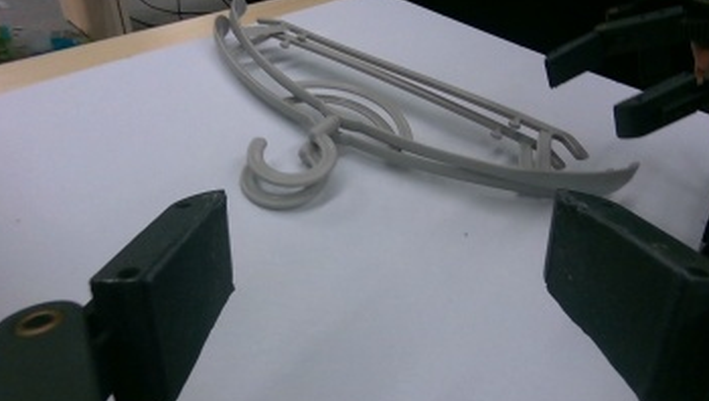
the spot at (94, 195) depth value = 29.9 cm
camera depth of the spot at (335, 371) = 23.1 cm
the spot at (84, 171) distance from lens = 31.6 cm
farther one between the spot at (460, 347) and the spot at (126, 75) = the spot at (126, 75)
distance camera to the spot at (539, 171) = 32.1 cm
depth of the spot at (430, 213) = 32.6 cm
